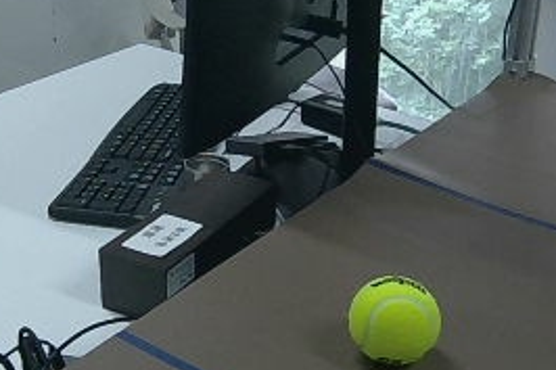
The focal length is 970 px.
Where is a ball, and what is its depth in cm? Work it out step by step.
Pixel: (391, 312)
Edge pixels: (350, 320), (439, 320)
Apparent size = 439 - 350 = 89 px
Actual size ≈ 6.7 cm
Distance = focal length · actual size / apparent size = 970 · 6.7 / 89 = 73.0 cm
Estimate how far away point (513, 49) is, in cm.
131.1
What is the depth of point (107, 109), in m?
1.47
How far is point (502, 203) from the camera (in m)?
0.99
